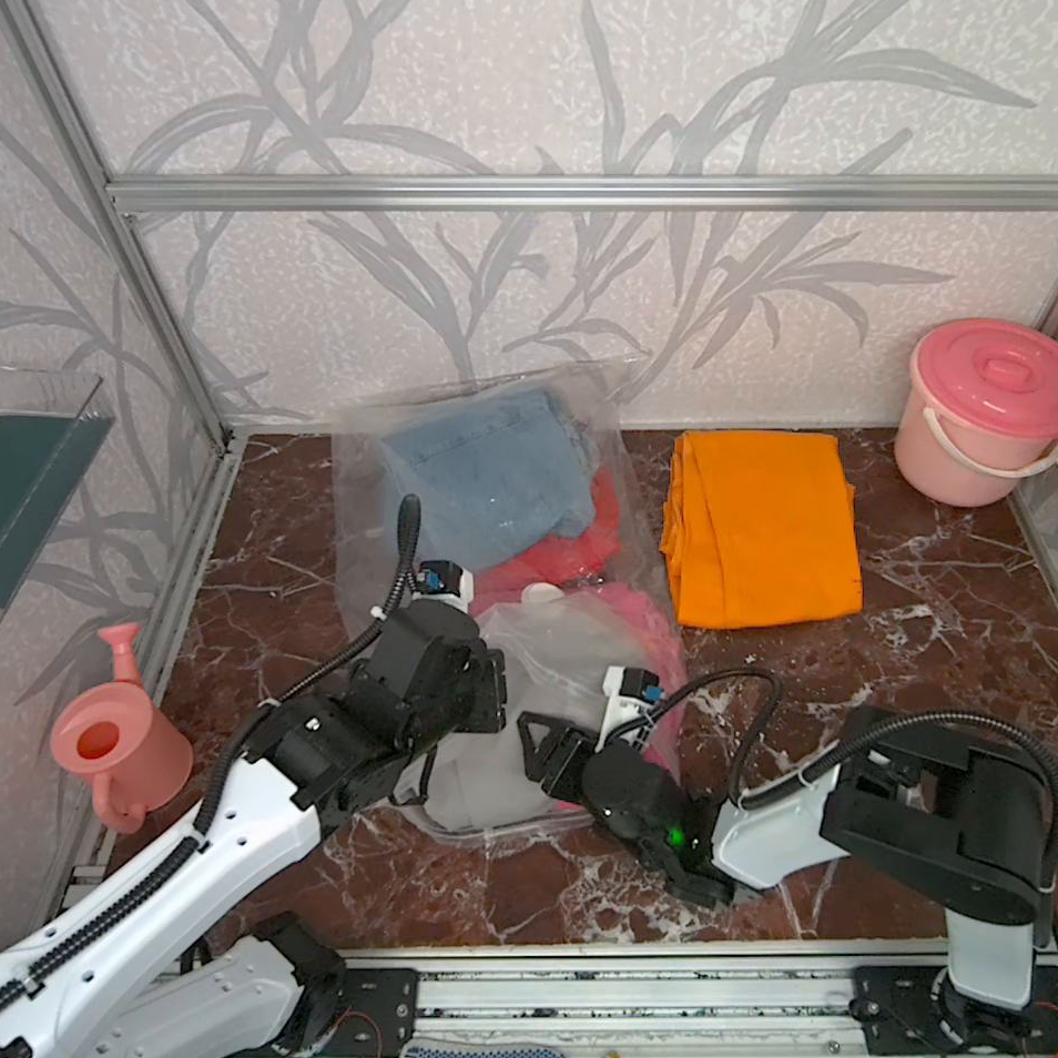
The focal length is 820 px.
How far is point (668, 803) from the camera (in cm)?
68.2
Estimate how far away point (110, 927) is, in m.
0.43
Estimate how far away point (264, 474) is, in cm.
118.5
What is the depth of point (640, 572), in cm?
103.6
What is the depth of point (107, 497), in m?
1.00
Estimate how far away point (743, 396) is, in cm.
123.8
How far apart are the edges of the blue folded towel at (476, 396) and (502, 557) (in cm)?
24.3
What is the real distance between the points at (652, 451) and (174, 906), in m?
0.88
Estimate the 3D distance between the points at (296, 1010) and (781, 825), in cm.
40.2
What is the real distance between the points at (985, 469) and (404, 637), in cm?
79.3
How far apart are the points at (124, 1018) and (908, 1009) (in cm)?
64.6
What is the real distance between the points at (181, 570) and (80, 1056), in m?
0.78
